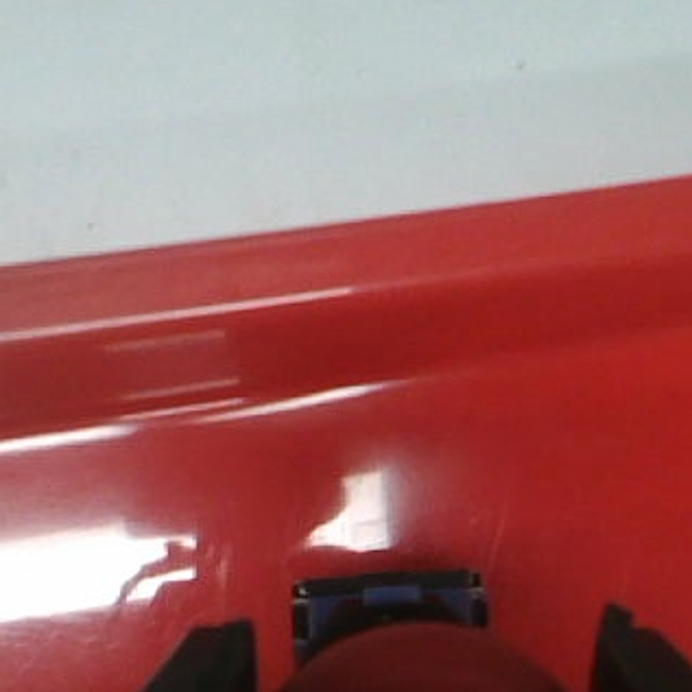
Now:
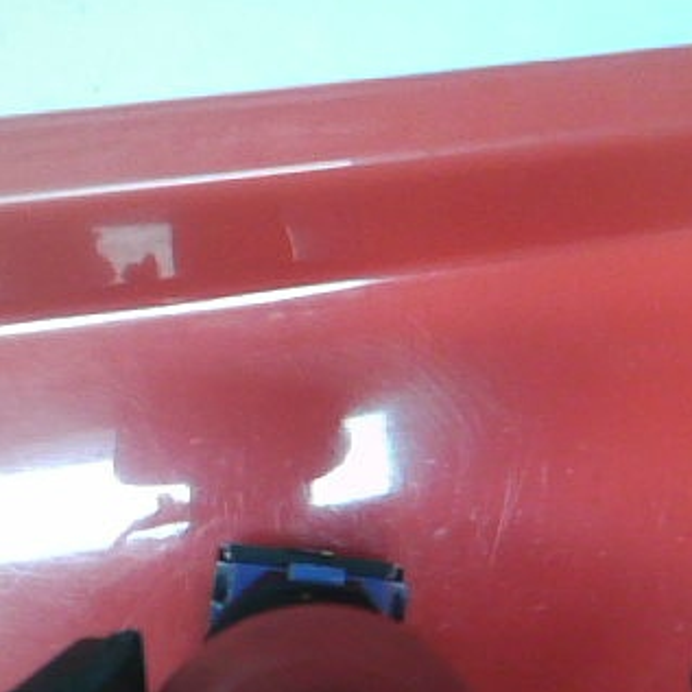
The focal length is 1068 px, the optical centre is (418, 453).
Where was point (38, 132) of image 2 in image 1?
[35, 275]
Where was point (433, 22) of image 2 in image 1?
[395, 153]
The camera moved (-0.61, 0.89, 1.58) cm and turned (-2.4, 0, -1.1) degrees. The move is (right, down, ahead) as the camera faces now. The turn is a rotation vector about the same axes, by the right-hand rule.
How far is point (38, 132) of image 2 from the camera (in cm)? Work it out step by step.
Same point in image 1: (35, 275)
Lens distortion: small
Without the rotation = (35, 275) rotated by (2.4, 0, 1.1) degrees = (36, 221)
Parallax in y = 221 - 132 = 89 px
Pixels from centre = 221 - 453 = -232 px
Depth = (focal length * move down - pixels from centre * move ahead) / parallax = (1068 * 0.89 - (-232) * 1.58) / 89 = (950.52 - (-366.56)) / 89 = 1317.08 / 89 = 14.8 cm
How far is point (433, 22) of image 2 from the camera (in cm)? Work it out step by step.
Same point in image 1: (395, 153)
Lens distortion: small
Without the rotation = (395, 153) rotated by (2.4, 0, 1.1) degrees = (401, 104)
Parallax in y = 104 - 22 = 82 px
Pixels from centre = 104 - 453 = -349 px
Depth = (focal length * move down - pixels from centre * move ahead) / parallax = (1068 * 0.89 - (-349) * 1.58) / 82 = (950.52 - (-551.42)) / 82 = 1501.94 / 82 = 18.3 cm
